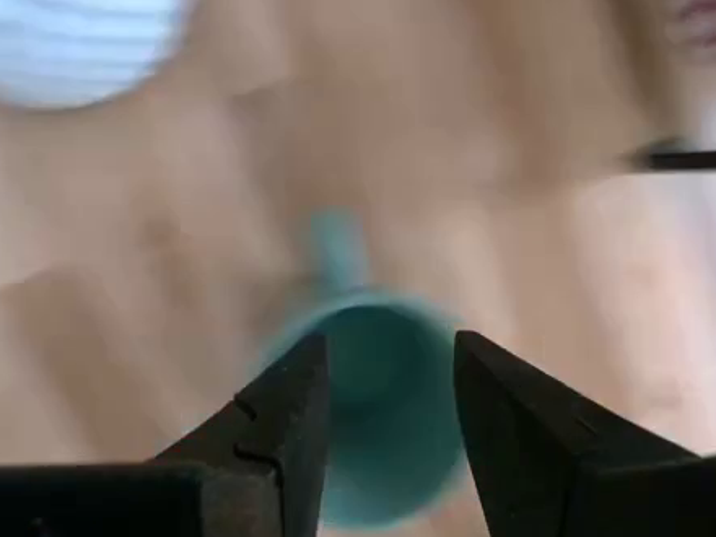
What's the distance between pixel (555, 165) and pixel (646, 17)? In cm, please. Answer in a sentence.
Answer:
Measured point to point, pixel (555, 165) and pixel (646, 17) are 8.1 cm apart.
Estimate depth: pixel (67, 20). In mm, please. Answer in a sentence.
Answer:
From the lens, pixel (67, 20) is about 190 mm away.
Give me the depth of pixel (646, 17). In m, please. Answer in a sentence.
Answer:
The range from the camera to pixel (646, 17) is 0.253 m.
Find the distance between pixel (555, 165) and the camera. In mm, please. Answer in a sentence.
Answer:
Pixel (555, 165) sits 294 mm from the camera.
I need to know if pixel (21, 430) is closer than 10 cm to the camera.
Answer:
No
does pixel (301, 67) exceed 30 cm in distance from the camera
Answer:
No
